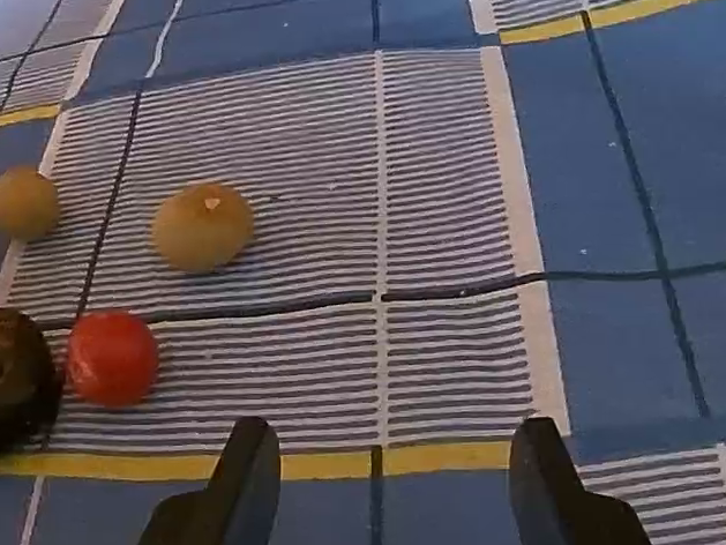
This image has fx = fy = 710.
camera to the tan round fruit seen at [207, 224] distance pls
(A) 0.10m
(B) 0.19m
B
How about the tan round fruit seen at [207, 224], does it exceed 0.055m across?
(A) No
(B) Yes
A
Tell me the distance from the viewpoint to the red tomato seen at [110, 344].
(A) 0.17m
(B) 0.08m
(C) 0.04m
A
